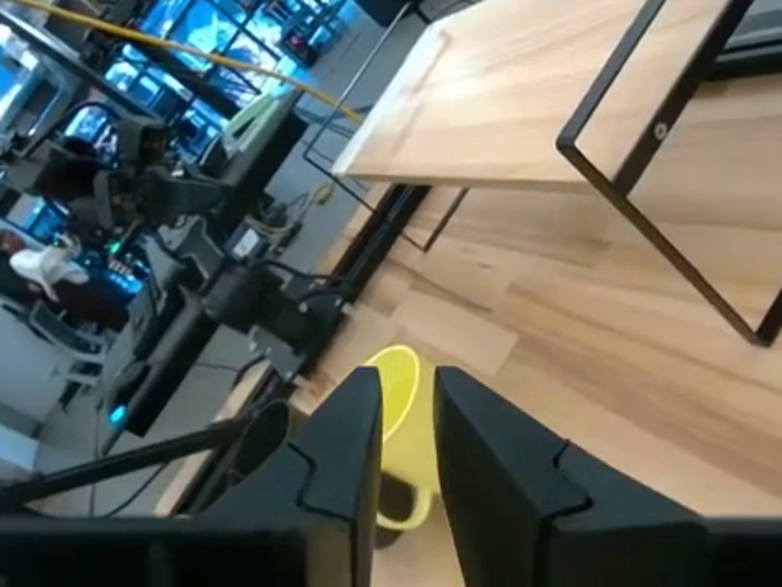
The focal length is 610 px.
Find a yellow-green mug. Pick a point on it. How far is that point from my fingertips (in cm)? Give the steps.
Where the fingertips would meet: pixel (414, 389), depth ≈ 10.9 cm
Yellow-green mug: pixel (402, 420), depth ≈ 39.9 cm
Ahead = object depth - fingertip depth = 39.9 - 10.9 = 29.0 cm
Right of the fingertips ≈ 2.0 cm
Down from the fingertips ≈ 7.0 cm
Distance = sqrt(ahead^2 + right^2 + down^2) = sqrt(29.0^2 + 2.0^2 + 7.0^2) = 29.9 cm
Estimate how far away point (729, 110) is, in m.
0.455
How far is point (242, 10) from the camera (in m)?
3.958
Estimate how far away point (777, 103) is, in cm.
42.4
